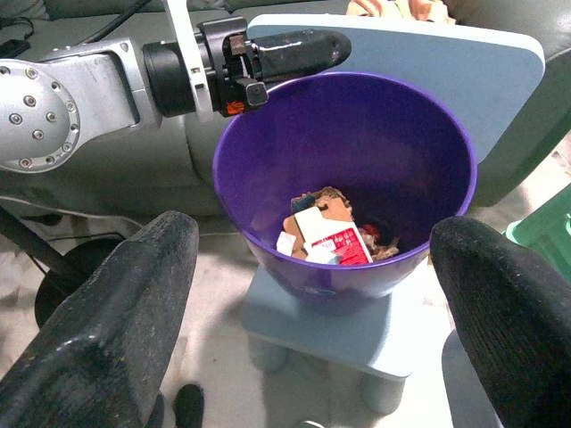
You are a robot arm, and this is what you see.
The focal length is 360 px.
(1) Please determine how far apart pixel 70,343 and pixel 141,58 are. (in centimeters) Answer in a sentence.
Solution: Pixel 70,343 and pixel 141,58 sit about 19.8 cm from each other.
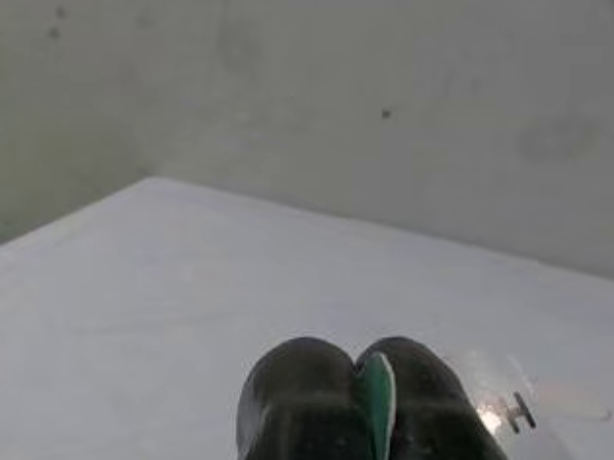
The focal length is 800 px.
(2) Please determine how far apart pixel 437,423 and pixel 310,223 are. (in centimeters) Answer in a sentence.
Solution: Pixel 437,423 and pixel 310,223 sit about 77.0 cm from each other.
